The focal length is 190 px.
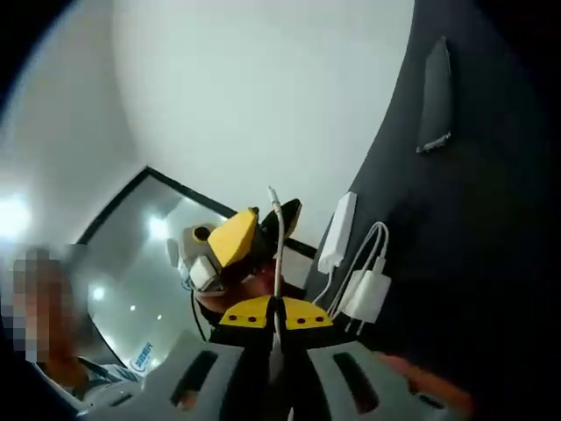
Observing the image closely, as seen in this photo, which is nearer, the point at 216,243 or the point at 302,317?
the point at 302,317

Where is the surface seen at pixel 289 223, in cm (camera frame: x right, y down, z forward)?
(0.9, 1.0, 15.0)

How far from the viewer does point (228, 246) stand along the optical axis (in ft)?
0.439

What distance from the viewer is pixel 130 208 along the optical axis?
1.127 metres

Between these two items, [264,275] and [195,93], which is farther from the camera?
[195,93]

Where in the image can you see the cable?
(279, 257)

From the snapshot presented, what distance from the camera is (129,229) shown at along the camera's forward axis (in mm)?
1020

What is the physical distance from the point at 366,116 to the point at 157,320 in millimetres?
1323

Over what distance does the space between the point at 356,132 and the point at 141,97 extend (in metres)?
1.257

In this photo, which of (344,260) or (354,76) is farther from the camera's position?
(354,76)

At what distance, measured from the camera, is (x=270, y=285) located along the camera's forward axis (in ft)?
0.728

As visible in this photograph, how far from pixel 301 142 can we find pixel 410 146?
1.603 ft

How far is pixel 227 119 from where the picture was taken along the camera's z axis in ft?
2.302

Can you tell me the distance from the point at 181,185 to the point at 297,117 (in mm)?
1087

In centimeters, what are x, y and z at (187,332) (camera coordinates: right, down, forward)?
(-48.5, 64.4, 73.3)

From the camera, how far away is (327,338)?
0.204 feet

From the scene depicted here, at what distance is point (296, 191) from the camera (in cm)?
83.7

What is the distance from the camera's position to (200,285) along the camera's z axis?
6.27 inches
